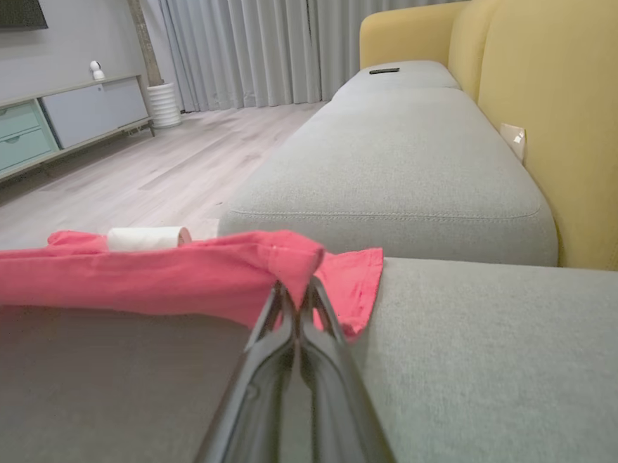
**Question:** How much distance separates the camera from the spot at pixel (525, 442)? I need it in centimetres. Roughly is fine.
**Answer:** 18 centimetres

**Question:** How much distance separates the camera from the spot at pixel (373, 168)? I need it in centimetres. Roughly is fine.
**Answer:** 63 centimetres

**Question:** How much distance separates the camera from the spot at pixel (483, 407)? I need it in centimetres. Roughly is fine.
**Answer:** 20 centimetres

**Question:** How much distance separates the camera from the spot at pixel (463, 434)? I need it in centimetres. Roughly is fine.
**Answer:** 18 centimetres

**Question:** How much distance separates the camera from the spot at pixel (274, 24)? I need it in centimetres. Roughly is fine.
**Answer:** 343 centimetres

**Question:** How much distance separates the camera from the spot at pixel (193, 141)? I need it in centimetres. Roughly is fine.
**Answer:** 268 centimetres

